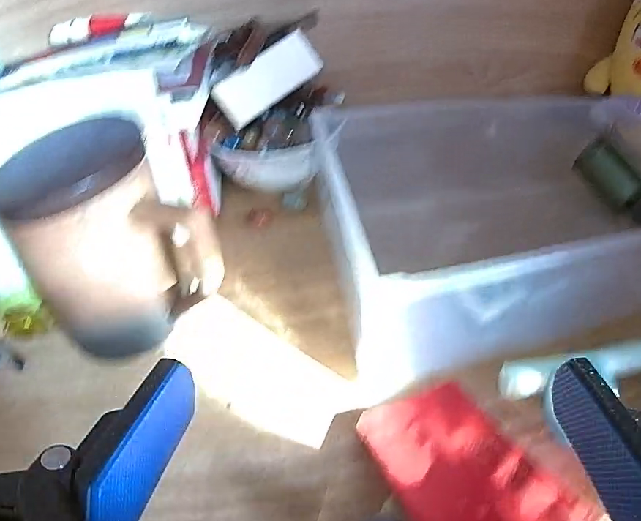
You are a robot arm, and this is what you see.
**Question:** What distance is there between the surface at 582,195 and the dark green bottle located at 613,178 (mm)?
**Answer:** 39 mm

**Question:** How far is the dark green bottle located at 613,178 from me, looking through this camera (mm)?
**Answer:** 279 mm

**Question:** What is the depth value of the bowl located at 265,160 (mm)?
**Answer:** 298 mm

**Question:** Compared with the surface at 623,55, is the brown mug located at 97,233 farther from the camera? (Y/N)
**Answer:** N

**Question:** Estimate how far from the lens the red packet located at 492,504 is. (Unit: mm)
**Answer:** 142 mm

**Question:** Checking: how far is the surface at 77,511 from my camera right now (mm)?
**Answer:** 62 mm

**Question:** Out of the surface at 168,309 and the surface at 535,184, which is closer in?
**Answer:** the surface at 168,309

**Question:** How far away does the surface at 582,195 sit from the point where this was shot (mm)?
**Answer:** 317 mm

